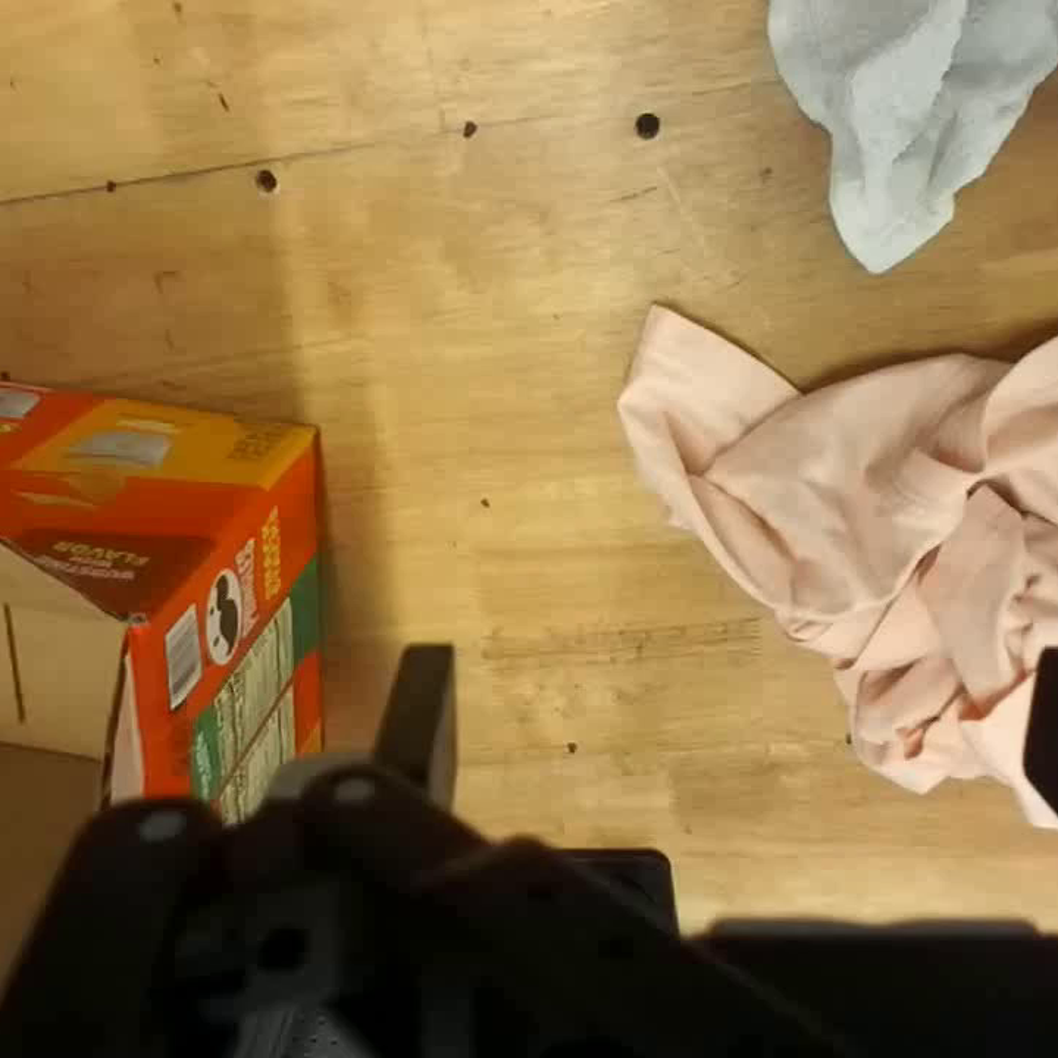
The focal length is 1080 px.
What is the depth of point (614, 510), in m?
0.490
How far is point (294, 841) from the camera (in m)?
0.112
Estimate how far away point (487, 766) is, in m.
0.571
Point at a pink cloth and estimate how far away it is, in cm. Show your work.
Pixel: (960, 509)
Endpoints: (1011, 785), (1022, 361)
Apparent size = √((1022 - 1011)² + (785 - 361)²) = 424 px
True size ≈ 16.5 cm
Depth = focal length × true size / apparent size = 1080 × 16.5 / 424 = 42.0 cm
